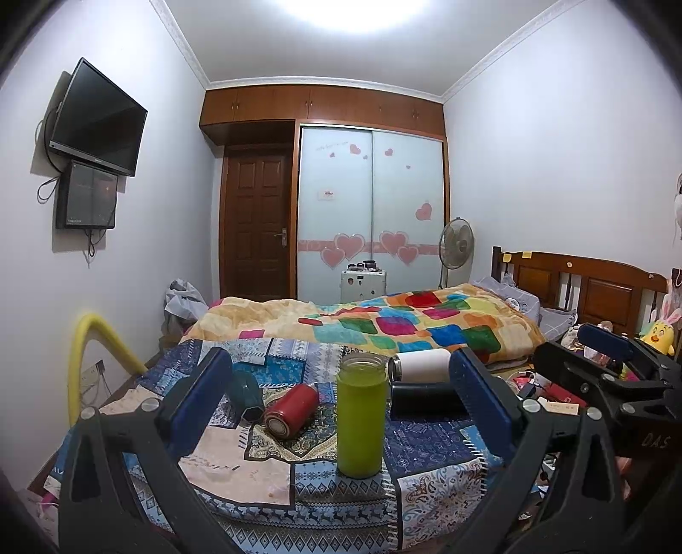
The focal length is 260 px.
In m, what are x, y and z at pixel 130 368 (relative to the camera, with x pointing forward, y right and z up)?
(1.079, -1.224, -0.545)

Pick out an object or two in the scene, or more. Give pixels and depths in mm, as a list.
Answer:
- red cup (292, 410): 379 mm
- white cup (420, 367): 512 mm
- black cup (426, 399): 417 mm
- green cup (361, 416): 272 mm
- dark teal cup (247, 392): 419 mm
- patchwork-covered table (273, 465): 291 mm

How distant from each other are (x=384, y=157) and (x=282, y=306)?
6.093 ft

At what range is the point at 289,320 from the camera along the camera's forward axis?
37.37 inches

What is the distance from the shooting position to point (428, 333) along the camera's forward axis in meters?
1.004

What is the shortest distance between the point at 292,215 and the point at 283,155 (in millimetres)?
1013

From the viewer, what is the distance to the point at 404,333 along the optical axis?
0.993 meters

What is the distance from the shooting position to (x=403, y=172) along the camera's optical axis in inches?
93.83

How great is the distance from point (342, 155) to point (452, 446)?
2433mm

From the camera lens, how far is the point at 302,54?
1.659m

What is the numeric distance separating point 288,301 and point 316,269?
1105mm

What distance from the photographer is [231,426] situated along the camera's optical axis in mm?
373

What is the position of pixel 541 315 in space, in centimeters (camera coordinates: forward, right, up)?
(115.1, 112.5, -23.1)

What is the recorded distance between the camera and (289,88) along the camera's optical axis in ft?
6.881

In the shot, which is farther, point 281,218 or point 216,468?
point 281,218

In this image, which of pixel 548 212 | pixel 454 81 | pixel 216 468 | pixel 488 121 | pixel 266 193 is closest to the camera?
pixel 216 468

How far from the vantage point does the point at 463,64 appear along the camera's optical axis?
1.571m

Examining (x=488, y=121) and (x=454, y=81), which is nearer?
(x=488, y=121)
